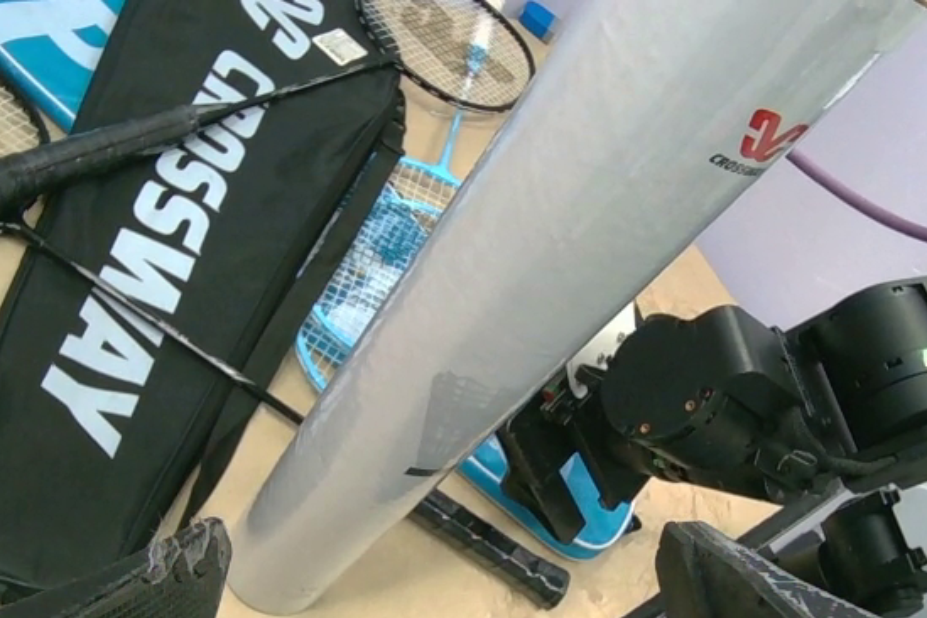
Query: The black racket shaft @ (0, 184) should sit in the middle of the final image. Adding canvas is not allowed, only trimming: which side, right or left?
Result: right
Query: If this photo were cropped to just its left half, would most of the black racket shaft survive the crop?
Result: yes
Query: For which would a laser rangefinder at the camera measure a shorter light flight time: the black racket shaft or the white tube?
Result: the white tube
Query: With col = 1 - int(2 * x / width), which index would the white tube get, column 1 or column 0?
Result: column 0
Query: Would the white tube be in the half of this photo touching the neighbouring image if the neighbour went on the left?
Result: no
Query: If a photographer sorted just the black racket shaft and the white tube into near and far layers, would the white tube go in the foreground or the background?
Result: the foreground
